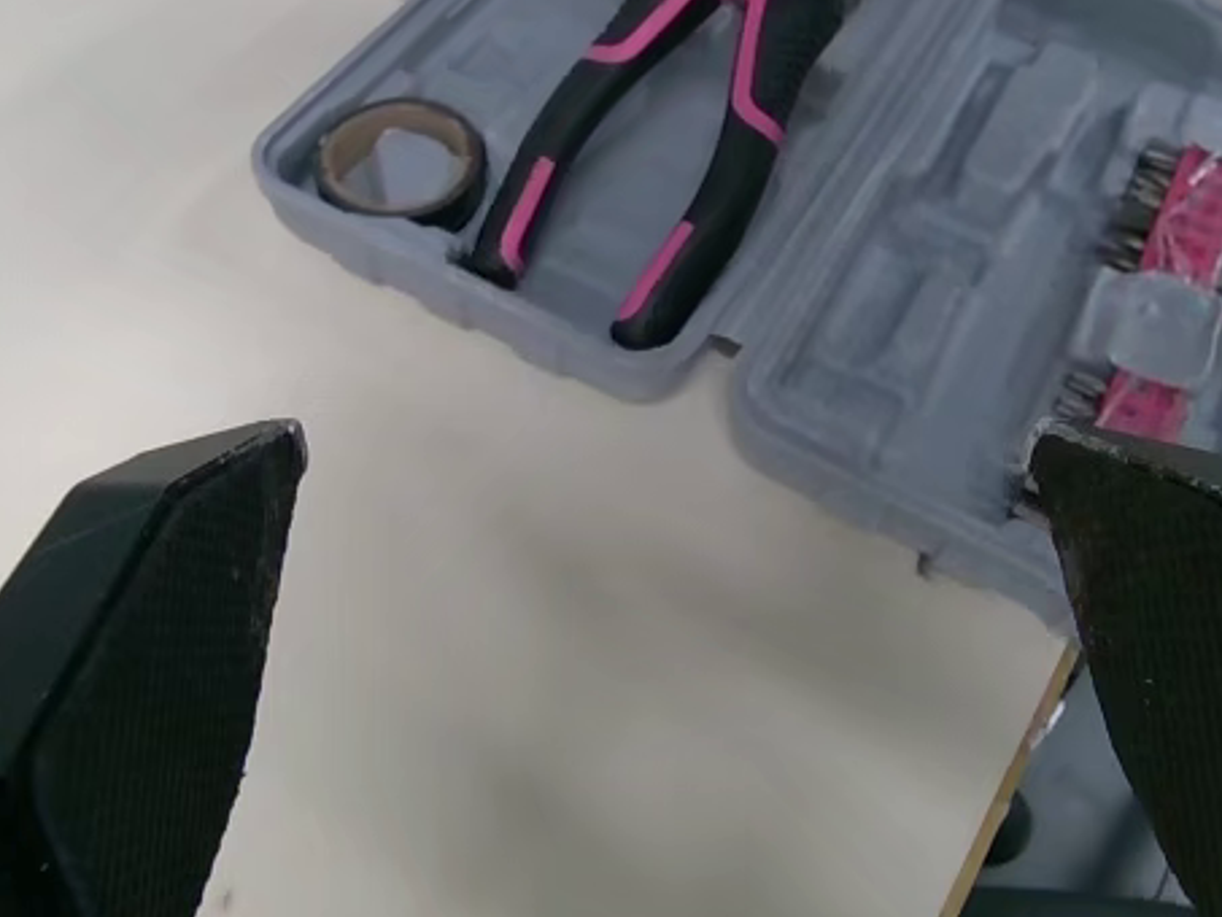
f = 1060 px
Q1. Tell me the width of the tape roll at (352,141) in the real world. (Unit: mm) A rough figure will do. Reply in plain English.
A1. The tape roll at (352,141): about 44 millimetres.

